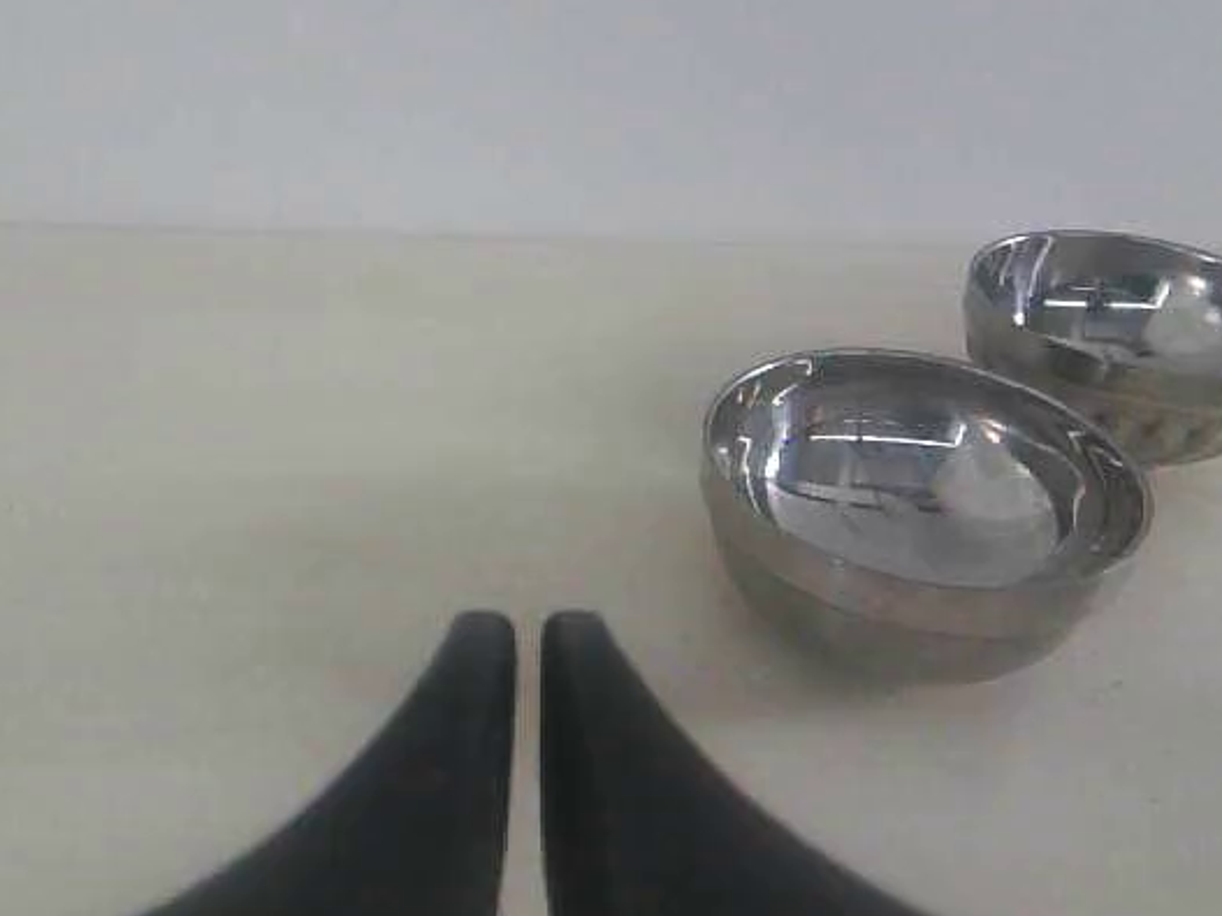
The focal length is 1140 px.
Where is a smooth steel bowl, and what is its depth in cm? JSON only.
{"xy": [926, 509], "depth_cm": 39.2}
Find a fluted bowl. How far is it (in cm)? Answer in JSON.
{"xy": [1130, 335], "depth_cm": 50.0}
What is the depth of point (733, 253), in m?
0.68
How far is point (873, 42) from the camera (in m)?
0.63
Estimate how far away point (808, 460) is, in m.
0.40
